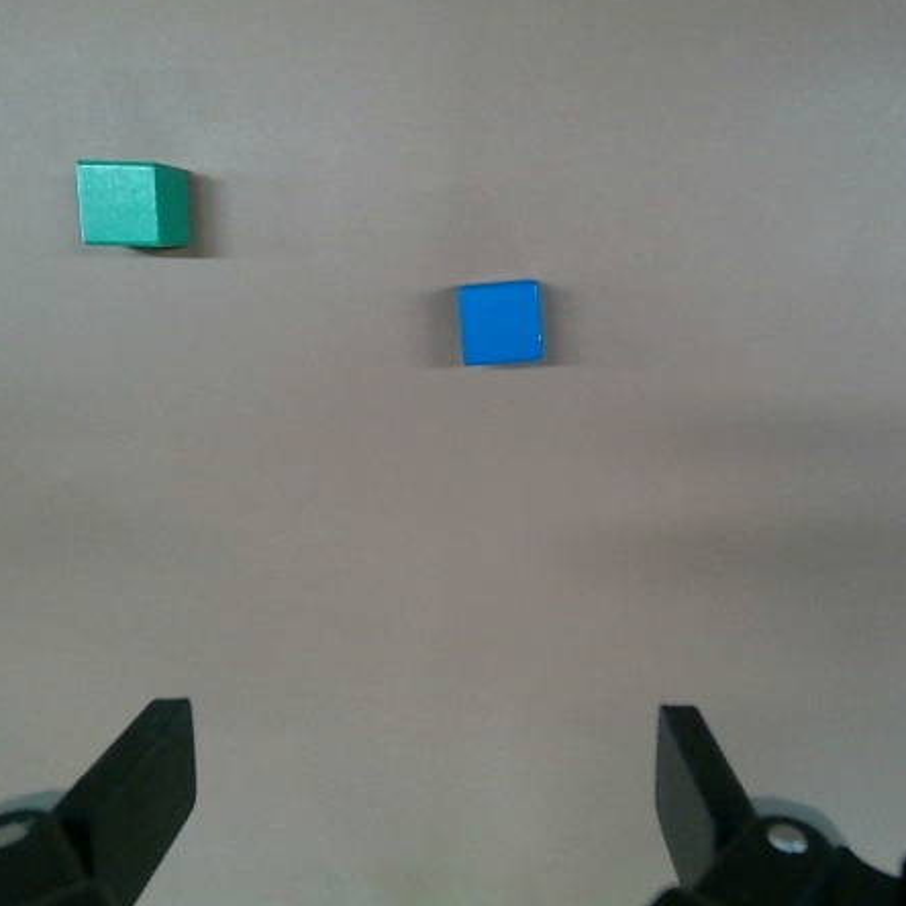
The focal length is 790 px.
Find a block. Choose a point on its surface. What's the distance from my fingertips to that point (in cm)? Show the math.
Where the fingertips would meet: pixel (434, 723), depth ~ 16.4 cm
Block: pixel (135, 203), depth ~ 47.5 cm
Forward = object depth - fingertip depth = 47.5 - 16.4 = 31.1 cm
Right of the fingertips ~ -20.2 cm
Down from the fingertips ~ -20.1 cm
Total distance = sqrt(forward**2 + right**2 + down**2) = sqrt(31.1**2 + (-20.2)**2 + (-20.1)**2) = 42.2 cm
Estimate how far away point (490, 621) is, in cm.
58.7
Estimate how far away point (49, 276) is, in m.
0.535
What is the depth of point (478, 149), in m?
0.512
